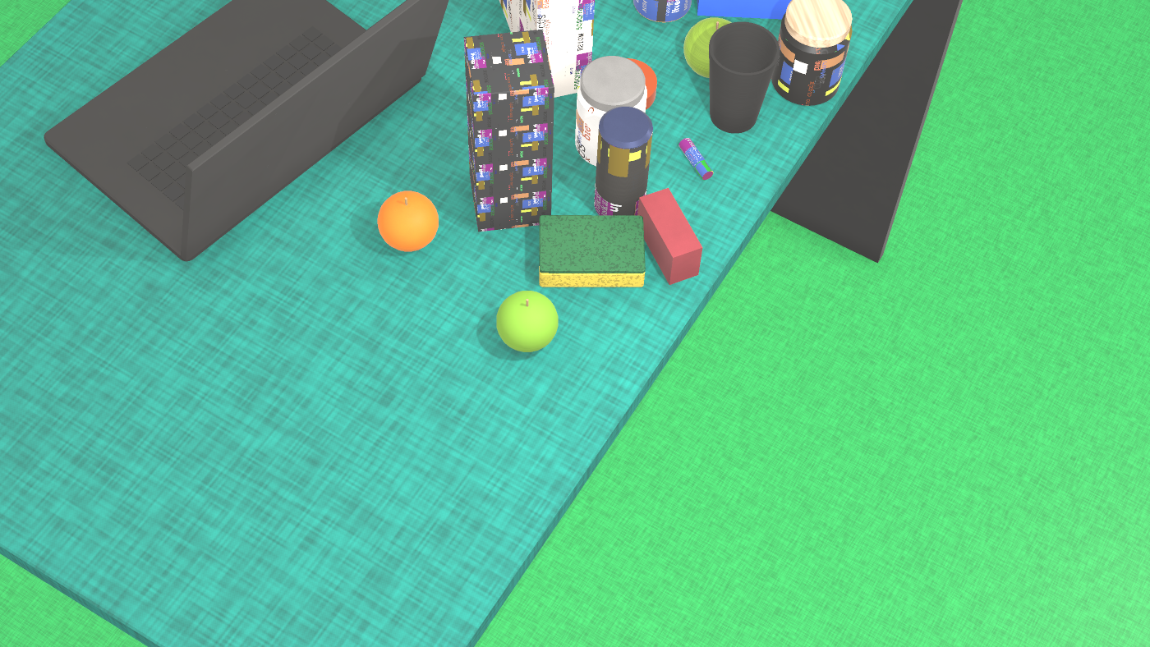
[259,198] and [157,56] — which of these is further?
[157,56]

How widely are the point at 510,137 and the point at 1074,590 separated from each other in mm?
1249

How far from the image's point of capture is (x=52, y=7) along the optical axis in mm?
2975

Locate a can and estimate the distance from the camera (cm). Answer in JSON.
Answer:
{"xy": [622, 161], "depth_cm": 166.3}

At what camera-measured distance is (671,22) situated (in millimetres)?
1910

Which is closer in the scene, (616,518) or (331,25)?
(331,25)

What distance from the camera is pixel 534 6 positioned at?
173.3 centimetres

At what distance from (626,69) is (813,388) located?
3.246ft

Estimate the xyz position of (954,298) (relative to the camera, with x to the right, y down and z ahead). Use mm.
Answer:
(604, -40, 2694)

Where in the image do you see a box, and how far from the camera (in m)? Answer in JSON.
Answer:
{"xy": [509, 128], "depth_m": 1.613}

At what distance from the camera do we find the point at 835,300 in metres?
2.686

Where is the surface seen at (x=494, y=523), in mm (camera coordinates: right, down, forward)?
(-75, 185, 1569)

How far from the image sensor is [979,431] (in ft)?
8.412

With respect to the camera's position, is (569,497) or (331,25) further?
(331,25)

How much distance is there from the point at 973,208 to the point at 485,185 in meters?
1.337

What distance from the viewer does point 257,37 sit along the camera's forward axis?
6.123 feet

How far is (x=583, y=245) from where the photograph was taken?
170.3cm

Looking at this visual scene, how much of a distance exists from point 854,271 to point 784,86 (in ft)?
3.043

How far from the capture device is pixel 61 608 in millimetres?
2371
